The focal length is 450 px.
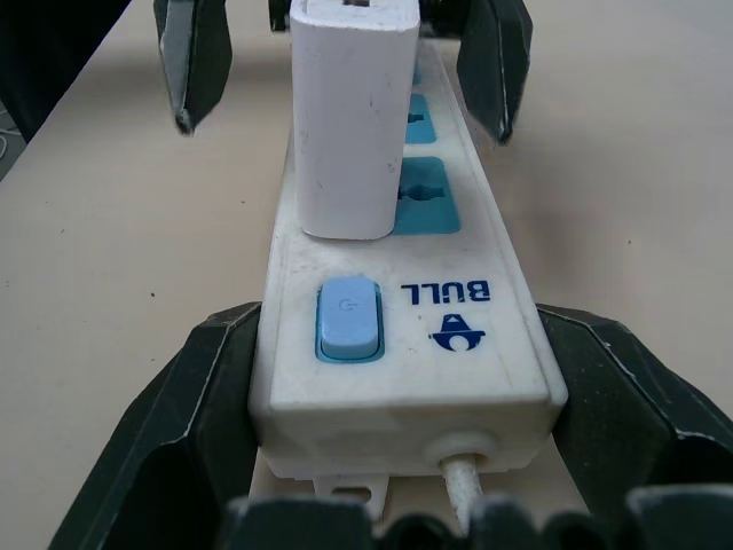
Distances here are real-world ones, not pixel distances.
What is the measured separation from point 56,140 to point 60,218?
0.203 feet

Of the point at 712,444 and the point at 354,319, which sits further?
the point at 354,319

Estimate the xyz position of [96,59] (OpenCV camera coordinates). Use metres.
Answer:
(-0.153, -0.125, 0.259)

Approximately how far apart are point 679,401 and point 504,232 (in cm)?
5.3

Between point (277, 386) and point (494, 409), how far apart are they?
0.037 metres

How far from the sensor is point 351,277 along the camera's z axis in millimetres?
92

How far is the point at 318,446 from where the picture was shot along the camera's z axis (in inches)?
3.25

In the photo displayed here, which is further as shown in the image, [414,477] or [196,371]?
[414,477]

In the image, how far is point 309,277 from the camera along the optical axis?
3.81 inches

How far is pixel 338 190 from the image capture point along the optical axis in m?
0.095

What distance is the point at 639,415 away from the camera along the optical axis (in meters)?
0.062

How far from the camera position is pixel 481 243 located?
0.103 metres

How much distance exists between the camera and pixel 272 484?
0.101m

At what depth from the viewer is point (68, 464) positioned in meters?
0.105

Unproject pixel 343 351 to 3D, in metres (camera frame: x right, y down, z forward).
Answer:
(-0.003, 0.014, 0.081)

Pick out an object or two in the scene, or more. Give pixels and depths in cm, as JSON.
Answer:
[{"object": "power strip", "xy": [458, 345], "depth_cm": 8.3}, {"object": "blue switch", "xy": [347, 321], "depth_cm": 8.4}]

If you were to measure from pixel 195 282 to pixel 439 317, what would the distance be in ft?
0.294
